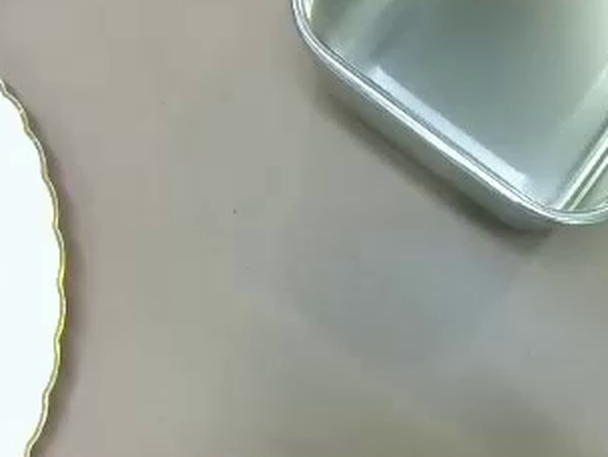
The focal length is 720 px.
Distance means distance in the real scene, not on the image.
From the point at (36, 328) to the point at (565, 22) it is 22.8 centimeters.
From the point at (206, 122) to the point at (373, 296) it is 8.9 centimeters.
From the point at (234, 298) to the point at (214, 156) it is 5.2 centimeters.
The camera is separated from the point at (36, 328) by 24.1 centimeters.
The point at (60, 418) has a depth from the camera of 24.9 centimeters.
From the lens, the point at (214, 156) is about 26.4 centimeters away.
From where the picture was taken, the point at (206, 122) is about 26.7 centimeters away.
